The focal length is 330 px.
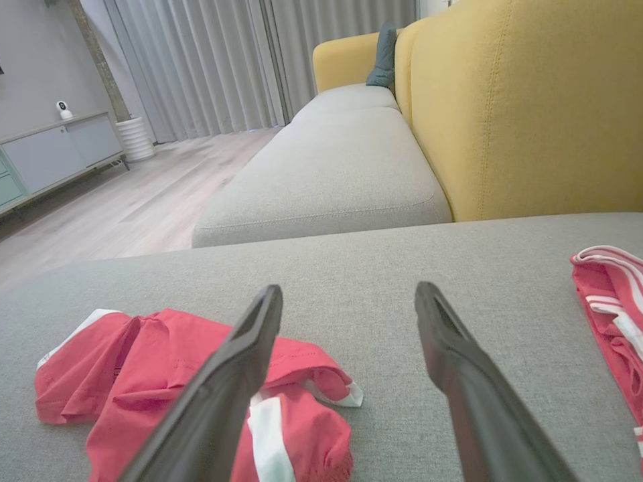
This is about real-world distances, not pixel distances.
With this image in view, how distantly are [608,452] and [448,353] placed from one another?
0.657ft

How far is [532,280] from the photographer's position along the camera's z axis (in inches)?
12.29

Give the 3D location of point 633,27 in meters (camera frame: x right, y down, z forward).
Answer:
(0.411, -0.284, 0.407)

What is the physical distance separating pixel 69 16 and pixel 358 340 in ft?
13.515

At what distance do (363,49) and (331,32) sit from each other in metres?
1.088

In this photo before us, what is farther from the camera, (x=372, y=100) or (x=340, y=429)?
(x=372, y=100)

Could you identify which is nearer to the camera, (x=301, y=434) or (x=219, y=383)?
(x=219, y=383)

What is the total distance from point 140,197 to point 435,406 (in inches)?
95.10

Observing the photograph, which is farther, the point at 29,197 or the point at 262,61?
the point at 262,61

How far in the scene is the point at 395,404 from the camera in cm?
22.8

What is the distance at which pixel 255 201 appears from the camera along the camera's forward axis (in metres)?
0.739

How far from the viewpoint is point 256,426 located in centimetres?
18.2

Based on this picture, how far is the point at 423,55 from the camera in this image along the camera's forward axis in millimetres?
1028

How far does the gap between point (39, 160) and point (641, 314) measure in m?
2.991

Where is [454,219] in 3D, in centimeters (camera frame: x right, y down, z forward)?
(27.9, -4.6, 68.0)

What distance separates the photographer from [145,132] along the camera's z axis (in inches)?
133.44

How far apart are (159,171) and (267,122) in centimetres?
145.9

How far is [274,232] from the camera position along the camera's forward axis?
68.4cm

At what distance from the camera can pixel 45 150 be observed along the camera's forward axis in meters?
2.329

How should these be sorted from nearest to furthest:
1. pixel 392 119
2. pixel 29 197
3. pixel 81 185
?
pixel 392 119
pixel 29 197
pixel 81 185

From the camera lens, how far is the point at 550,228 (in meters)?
0.407

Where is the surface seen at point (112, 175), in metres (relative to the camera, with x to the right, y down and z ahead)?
(-1.820, -0.571, 3.027)

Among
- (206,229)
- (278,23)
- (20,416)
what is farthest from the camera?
(278,23)
